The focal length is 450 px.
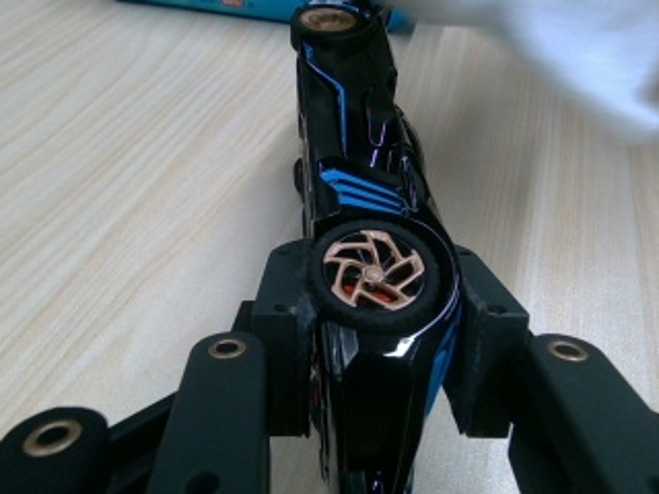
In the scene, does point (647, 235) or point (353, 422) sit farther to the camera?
point (647, 235)

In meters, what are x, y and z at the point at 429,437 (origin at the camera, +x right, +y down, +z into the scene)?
(0.027, 0.052, 0.120)

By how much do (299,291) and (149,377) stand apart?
7.6 centimetres

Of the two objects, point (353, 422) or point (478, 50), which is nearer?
point (353, 422)

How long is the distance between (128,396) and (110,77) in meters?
0.181

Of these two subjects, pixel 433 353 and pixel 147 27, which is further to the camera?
pixel 147 27

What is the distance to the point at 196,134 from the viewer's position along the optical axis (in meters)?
0.204

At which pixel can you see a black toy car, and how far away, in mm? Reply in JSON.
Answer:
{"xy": [361, 155], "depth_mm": 97}

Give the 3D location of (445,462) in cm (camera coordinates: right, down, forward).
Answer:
(3.0, 5.6, 11.6)

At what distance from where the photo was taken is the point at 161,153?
196 mm

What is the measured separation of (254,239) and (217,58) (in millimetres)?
136

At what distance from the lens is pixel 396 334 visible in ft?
0.240

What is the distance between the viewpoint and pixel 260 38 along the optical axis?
0.861 feet

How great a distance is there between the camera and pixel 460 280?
80 millimetres

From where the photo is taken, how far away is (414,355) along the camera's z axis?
72 mm

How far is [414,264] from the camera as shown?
81 mm

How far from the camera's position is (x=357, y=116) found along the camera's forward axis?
0.338ft

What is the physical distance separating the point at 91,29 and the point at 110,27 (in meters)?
0.011
